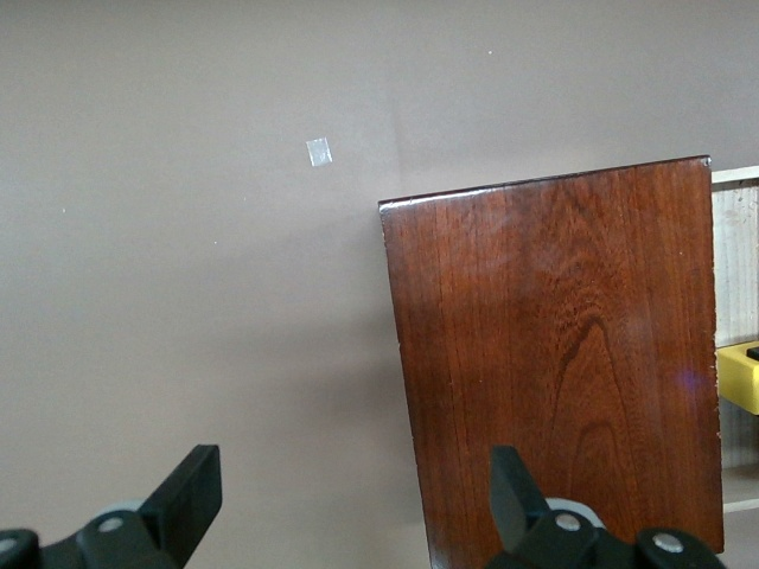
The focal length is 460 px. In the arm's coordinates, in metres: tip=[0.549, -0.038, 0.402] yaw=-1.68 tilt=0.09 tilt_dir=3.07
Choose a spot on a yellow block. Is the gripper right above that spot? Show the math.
Yellow block: pixel (737, 368)
Spot straight below the gripper: (373, 283)
Gap right in the picture ≈ 0.344 m
Gap up in the picture ≈ -0.065 m
Picture right, in the arm's axes = (cos(yaw), sin(yaw)) = (cos(-1.68), sin(-1.68)) = (-0.109, -0.994)
Picture up, in the arm's axes = (-sin(yaw), cos(yaw)) = (0.994, -0.109)
Move = gap right × picture right + gap up × picture up = 0.344 × (-0.109, -0.994) + (-0.065) × (0.994, -0.109) = (-0.102, -0.335) m
New position = tip + move = (0.549, -0.038) + (-0.102, -0.335) = (0.447, -0.373) m
Distance to move = √((-0.102)² + (-0.335)²) = 0.350 m
Lined up (within 0.02 m)? 0.350 ≥ 0.02, so no
